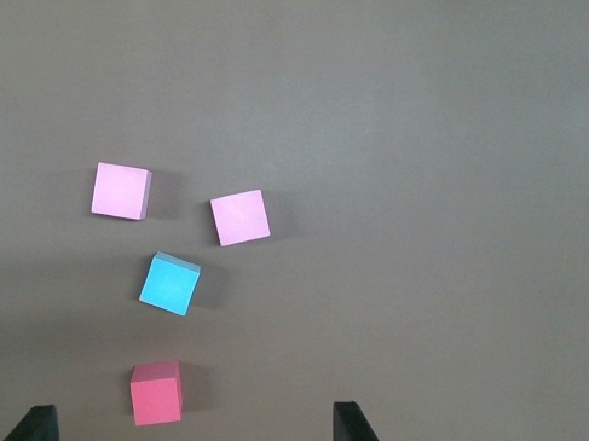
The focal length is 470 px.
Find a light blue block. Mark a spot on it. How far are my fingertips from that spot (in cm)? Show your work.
Where the fingertips would meet: at (196, 410), depth ≈ 16.4 cm
Light blue block: at (168, 284), depth ≈ 58.5 cm
Forward = object depth - fingertip depth = 58.5 - 16.4 = 42.1 cm
Right of the fingertips ≈ -6.3 cm
Down from the fingertips ≈ -0.4 cm
Distance = √(forward² + right² + down²) = √(42.1² + (-6.3)² + (-0.4)²) = 42.6 cm
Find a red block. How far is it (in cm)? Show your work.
Position in the image: (157, 394)
Edge pixels: (153, 364), (159, 423)
Size in pixels = √((159 - 153)² + (423 - 364)²) = 59 px
Actual size ≈ 7.6 cm
Depth = focal length × actual size / size in pixels = 470 × 7.6 / 59 = 60.5 cm
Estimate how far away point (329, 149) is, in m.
0.627
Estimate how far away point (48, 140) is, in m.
0.619
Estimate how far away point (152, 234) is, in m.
0.636
